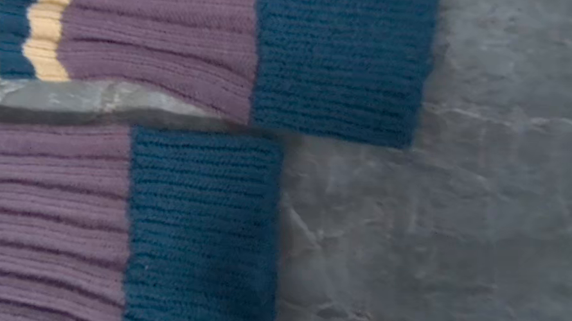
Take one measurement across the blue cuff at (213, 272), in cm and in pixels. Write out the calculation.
Actual span ≈ 4.3 cm
Edges: (126, 269), (277, 275)
Apparent span = √((277 − 126)² + (275 − 269)²) = 151 px
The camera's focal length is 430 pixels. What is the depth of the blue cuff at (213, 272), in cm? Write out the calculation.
Distance from the camera = focal length × actual span ÷ apparent span = 430 × 4.3 ÷ 151 = 12.2 cm
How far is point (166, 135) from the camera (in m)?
0.12
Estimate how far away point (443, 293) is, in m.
0.11
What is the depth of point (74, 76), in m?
0.12
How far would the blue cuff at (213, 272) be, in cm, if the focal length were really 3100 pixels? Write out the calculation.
Distance from the camera = focal length × actual span ÷ apparent span = 3100 × 4.3 ÷ 151 = 88.3 cm
